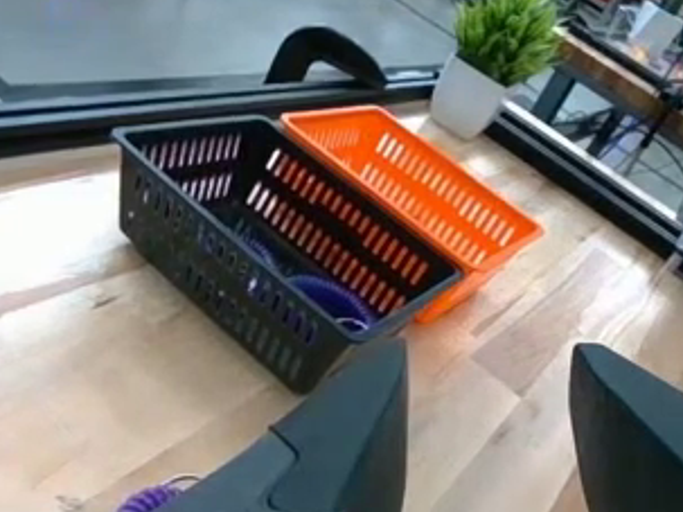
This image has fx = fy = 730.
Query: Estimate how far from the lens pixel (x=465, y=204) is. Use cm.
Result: Estimated at 49.3 cm.
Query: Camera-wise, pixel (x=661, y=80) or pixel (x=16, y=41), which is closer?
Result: Pixel (x=661, y=80) is the nearer one.
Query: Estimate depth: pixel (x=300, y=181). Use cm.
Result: Close to 42.6 cm.
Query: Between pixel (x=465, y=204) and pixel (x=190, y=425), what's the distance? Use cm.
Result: roughly 26.0 cm
